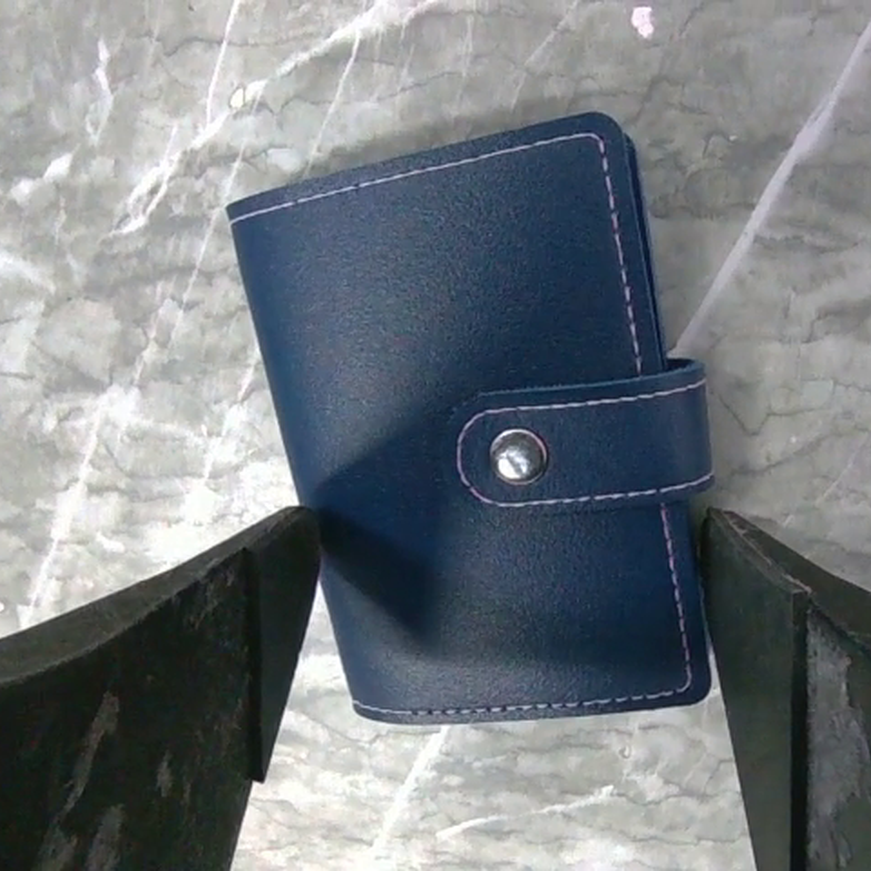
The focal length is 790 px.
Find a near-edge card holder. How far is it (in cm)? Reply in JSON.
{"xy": [494, 430], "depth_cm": 13.1}
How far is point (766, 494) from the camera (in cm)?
14.9
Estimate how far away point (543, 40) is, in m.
0.138
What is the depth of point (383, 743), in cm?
18.4
